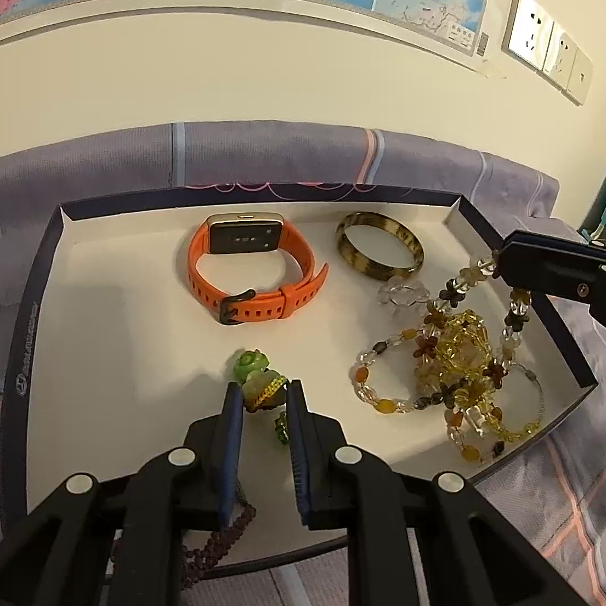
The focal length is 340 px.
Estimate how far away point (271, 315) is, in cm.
16.1
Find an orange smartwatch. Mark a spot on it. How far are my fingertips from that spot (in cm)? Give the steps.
Where the fingertips would meet: pixel (261, 394), depth ≈ 13.1 cm
Orange smartwatch: pixel (232, 233), depth ≈ 18.1 cm
Forward = object depth - fingertip depth = 18.1 - 13.1 = 5.0 cm
Right of the fingertips ≈ -1.6 cm
Down from the fingertips ≈ -7.5 cm
Distance = sqrt(forward^2 + right^2 + down^2) = sqrt(5.0^2 + (-1.6)^2 + (-7.5)^2) = 9.2 cm
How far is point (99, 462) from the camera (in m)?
0.111
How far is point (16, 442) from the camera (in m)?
0.089
